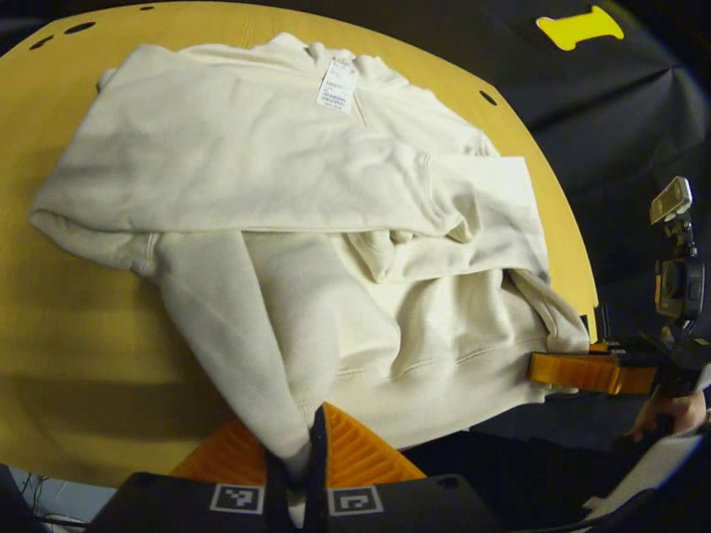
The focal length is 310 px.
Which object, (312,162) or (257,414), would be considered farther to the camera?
(312,162)

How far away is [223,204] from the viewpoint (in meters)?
0.189

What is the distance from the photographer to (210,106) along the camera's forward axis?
21.3 cm

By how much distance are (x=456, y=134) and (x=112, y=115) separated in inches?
17.20

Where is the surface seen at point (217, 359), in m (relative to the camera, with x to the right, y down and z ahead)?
(-0.063, 0.050, 0.126)

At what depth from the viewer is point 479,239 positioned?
0.999 ft

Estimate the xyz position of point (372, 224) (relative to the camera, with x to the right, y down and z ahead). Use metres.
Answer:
(0.014, -0.036, 0.235)

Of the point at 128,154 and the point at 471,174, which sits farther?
the point at 471,174

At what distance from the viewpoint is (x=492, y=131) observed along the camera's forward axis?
0.520 meters

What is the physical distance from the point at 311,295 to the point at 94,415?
0.179m

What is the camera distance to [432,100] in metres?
0.417

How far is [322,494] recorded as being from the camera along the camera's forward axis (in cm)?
6.3

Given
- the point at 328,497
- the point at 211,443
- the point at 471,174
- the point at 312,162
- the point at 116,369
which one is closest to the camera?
the point at 328,497

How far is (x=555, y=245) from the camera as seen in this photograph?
0.487 metres

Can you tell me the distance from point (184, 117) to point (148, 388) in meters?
0.239

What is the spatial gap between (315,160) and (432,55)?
24.53 inches

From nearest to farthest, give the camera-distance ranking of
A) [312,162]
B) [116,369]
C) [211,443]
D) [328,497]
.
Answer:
1. [328,497]
2. [211,443]
3. [116,369]
4. [312,162]

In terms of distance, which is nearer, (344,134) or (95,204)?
(95,204)

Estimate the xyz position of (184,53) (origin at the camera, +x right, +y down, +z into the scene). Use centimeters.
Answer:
(-17.3, -27.7, 22.2)

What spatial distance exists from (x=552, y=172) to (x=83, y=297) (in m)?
0.898

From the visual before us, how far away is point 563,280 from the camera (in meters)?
0.464

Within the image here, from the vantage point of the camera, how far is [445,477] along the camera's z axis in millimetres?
67

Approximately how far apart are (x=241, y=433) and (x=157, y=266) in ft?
0.408
